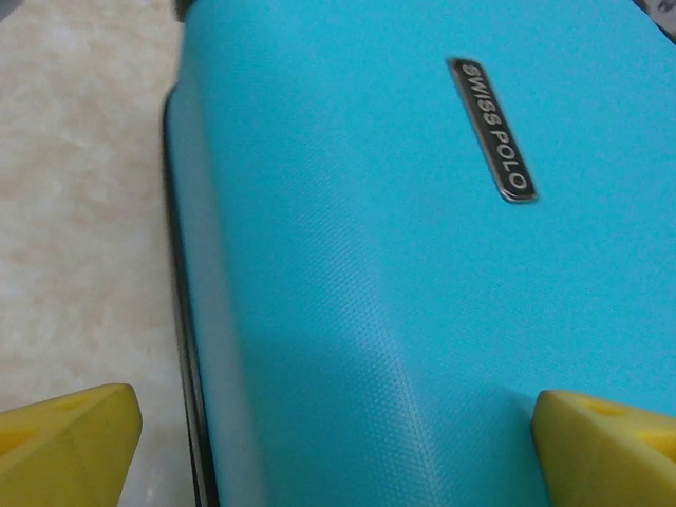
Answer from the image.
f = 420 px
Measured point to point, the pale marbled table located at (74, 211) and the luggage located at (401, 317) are 28 centimetres apart.
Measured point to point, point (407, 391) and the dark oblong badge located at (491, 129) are 9 centimetres apart.
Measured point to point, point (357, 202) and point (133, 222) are 24 centimetres apart.
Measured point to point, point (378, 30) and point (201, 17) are 6 centimetres apart.
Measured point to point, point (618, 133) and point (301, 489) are 17 centimetres apart.
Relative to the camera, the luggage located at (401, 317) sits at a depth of 10 centimetres.
